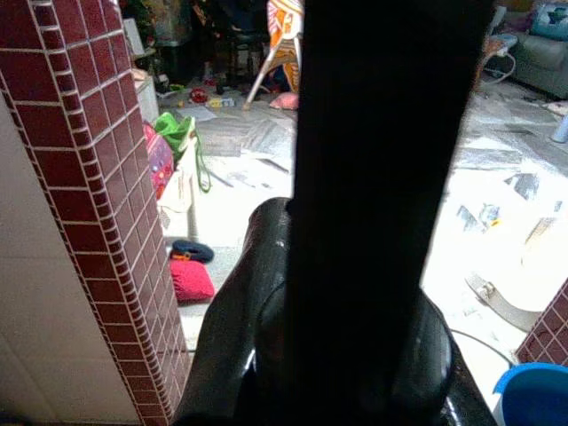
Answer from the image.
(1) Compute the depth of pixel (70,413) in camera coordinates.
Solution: roughly 30.2in
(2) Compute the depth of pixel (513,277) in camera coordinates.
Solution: roughly 43.3in
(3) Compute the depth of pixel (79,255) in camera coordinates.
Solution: roughly 19.3in
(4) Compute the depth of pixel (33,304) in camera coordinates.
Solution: roughly 22.3in
